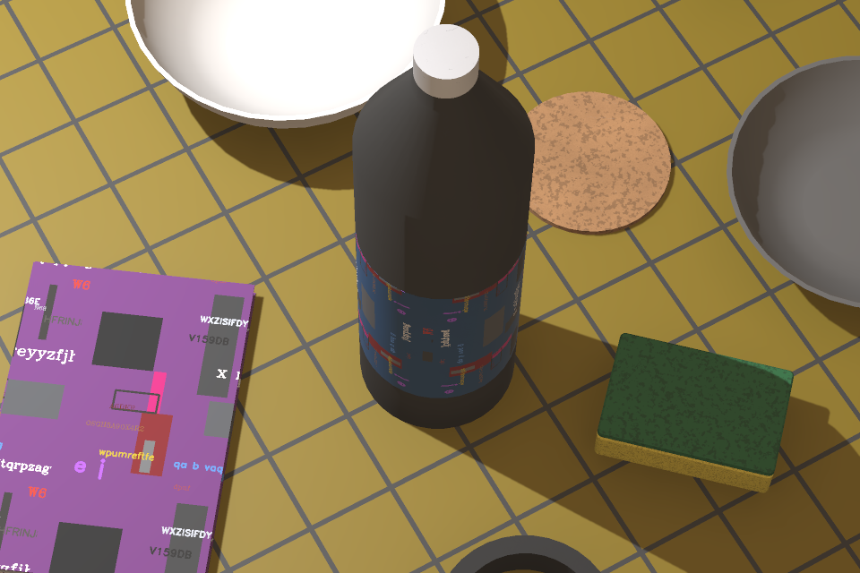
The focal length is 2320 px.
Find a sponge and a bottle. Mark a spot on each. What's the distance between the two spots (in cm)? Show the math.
Sponge: pixel (694, 413), depth ~ 127.2 cm
Bottle: pixel (441, 234), depth ~ 110.5 cm
Difference in the image plane ~ 16.9 cm
Depth difference = 127.2 - 110.5 = 16.7 cm
Straight-line distance = sqrt(difference in the image plane**2 + depth difference**2) = sqrt(16.9**2 + 16.7**2) = 23.8 cm
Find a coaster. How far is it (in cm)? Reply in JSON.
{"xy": [596, 163], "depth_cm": 137.8}
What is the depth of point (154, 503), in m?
1.265
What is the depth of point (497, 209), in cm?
110.0
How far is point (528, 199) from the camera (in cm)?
113.6
